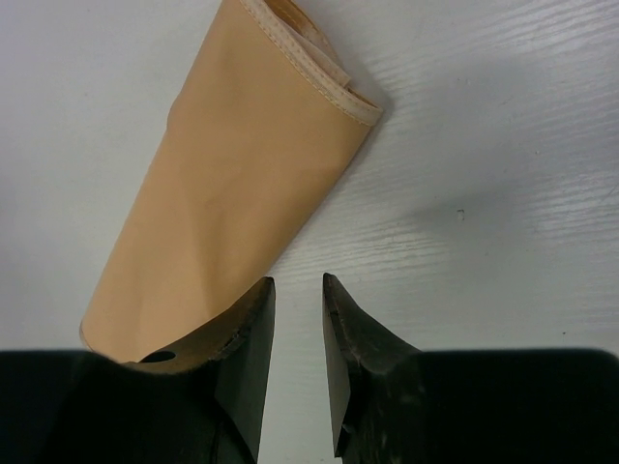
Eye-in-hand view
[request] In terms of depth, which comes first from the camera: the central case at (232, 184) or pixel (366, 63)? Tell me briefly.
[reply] It's pixel (366, 63).
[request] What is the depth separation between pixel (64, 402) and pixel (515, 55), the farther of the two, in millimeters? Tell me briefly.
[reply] That's about 110 millimetres.
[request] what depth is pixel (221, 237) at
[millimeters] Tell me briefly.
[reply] About 207 millimetres from the camera.
